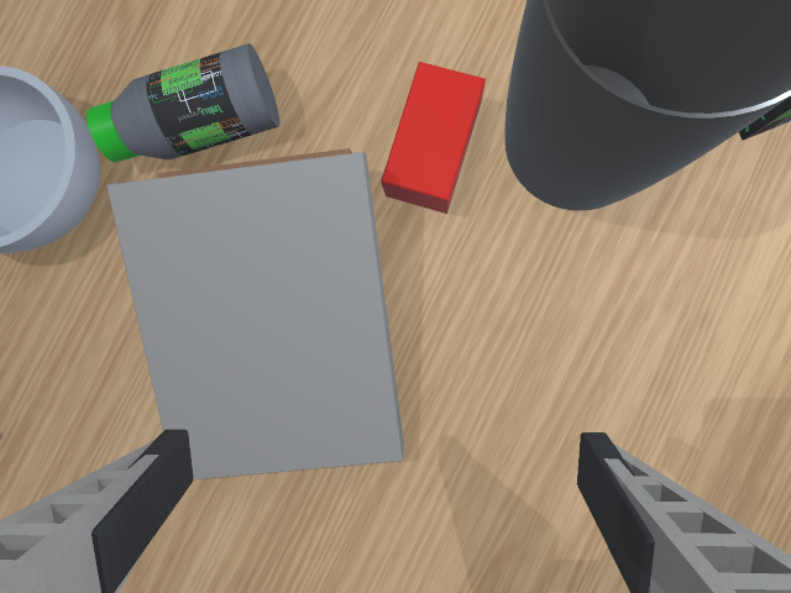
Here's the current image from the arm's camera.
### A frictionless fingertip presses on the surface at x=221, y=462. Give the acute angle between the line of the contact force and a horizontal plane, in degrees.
approx. 73 deg

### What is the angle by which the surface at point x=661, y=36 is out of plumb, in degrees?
approx. 4 deg

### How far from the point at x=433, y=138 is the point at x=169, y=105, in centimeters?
approx. 13 cm

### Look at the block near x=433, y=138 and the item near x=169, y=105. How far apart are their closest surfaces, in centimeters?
approx. 7 cm

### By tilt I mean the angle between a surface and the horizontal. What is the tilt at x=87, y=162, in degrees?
approx. 85 deg

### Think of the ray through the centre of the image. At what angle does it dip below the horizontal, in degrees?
approx. 83 deg

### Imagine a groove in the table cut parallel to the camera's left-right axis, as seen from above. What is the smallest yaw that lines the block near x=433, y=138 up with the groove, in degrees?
approx. 73 deg

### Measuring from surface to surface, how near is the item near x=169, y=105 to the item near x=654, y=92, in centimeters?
approx. 12 cm

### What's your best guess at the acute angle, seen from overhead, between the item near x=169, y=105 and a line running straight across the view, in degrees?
approx. 16 deg

